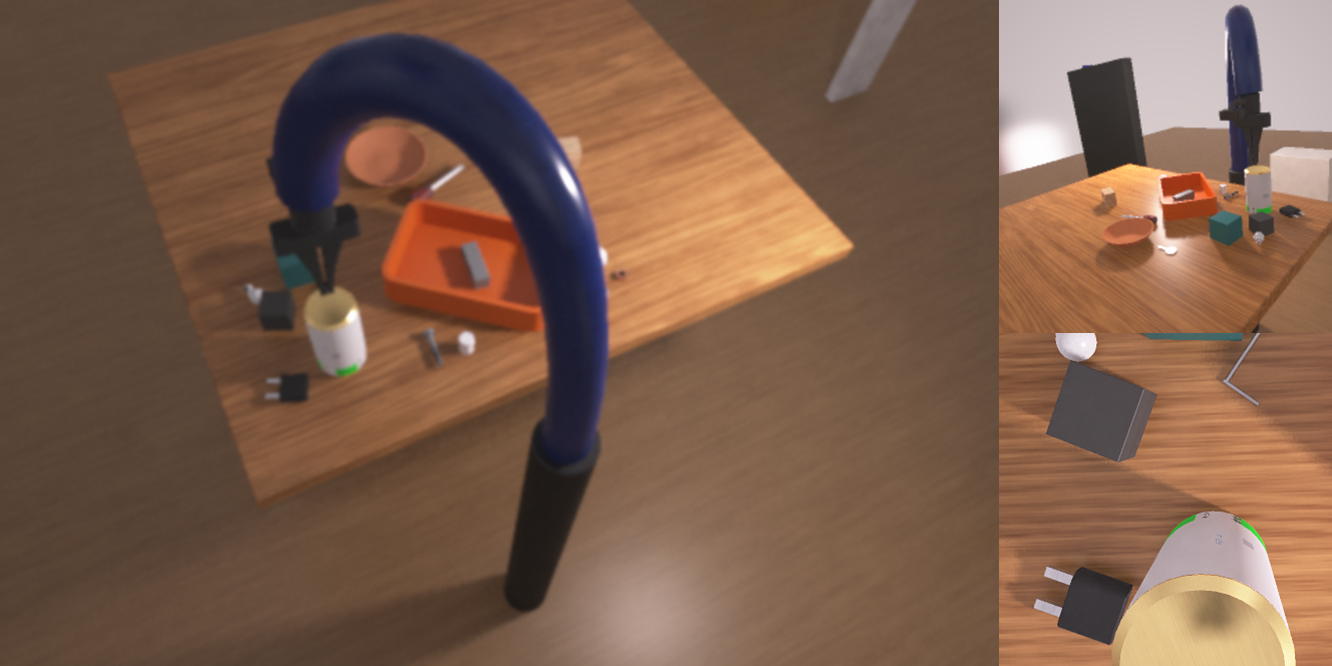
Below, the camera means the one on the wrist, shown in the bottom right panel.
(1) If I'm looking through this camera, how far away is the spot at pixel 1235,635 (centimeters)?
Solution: Roughly 15.0 cm.
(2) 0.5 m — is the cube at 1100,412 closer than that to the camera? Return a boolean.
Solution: True
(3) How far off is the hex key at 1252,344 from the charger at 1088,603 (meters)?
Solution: About 0.181 m.
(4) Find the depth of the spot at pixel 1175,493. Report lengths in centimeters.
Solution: About 26.9 cm from the camera.
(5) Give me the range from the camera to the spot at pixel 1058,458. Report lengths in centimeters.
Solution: 27.6 cm or so.
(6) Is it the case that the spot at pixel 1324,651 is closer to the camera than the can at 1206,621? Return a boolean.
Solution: False
